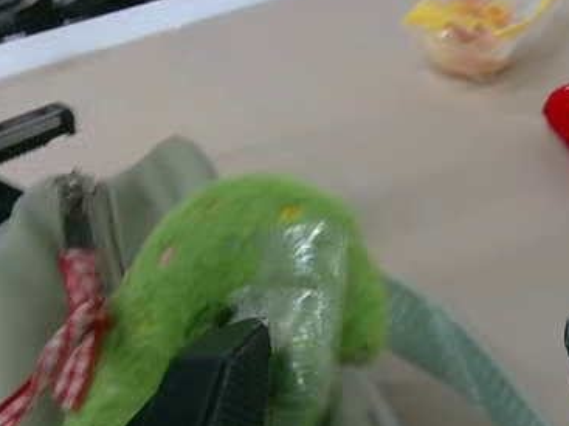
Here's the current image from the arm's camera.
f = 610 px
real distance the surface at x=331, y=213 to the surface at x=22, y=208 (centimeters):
8
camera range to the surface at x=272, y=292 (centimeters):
11
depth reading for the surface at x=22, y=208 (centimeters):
16
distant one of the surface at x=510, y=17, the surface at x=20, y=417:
surface at x=510, y=17
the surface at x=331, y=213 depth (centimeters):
12
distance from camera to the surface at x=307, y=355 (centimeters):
11
